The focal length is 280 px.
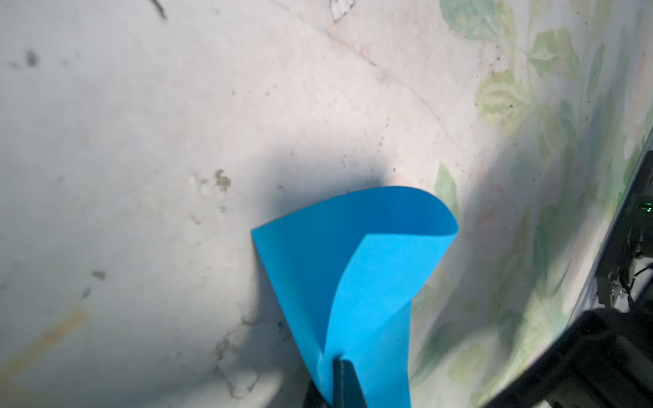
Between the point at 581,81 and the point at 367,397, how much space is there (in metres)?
0.233

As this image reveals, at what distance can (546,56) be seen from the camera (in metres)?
0.156

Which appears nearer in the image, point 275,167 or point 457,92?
point 275,167

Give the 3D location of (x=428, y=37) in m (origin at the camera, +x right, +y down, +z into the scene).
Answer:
(0.037, -0.057, 0.102)

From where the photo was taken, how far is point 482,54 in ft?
0.402

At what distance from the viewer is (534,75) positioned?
152 millimetres

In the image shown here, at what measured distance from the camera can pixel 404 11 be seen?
0.309ft

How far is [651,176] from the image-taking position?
320mm

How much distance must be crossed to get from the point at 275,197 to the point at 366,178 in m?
0.033

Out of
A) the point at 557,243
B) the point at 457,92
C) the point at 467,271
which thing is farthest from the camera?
the point at 557,243

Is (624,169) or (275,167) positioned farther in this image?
(624,169)

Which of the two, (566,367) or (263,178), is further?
(566,367)

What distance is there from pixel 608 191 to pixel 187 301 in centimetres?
37.0

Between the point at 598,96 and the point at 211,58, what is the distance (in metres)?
0.284

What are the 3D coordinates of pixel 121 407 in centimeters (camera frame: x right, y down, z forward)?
(-4.6, 4.3, 6.5)

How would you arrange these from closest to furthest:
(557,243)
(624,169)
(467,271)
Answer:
(467,271) < (557,243) < (624,169)

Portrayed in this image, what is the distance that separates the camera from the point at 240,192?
7.3 cm

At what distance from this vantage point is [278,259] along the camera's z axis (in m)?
0.077

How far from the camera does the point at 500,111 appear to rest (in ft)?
0.450

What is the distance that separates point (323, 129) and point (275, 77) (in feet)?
0.062

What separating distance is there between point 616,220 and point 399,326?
35.2cm

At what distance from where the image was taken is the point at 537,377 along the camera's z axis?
0.130 m

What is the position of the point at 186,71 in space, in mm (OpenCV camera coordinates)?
(-30, -27, 62)
